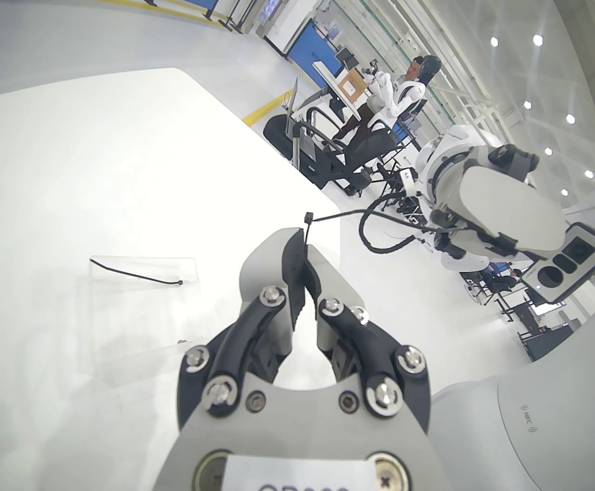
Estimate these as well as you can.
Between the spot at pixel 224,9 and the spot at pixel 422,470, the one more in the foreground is the spot at pixel 422,470.
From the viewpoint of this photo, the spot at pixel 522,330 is 4.80m away.
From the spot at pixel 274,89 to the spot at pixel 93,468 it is 3.98m.
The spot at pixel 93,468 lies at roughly 0.14m from the camera.
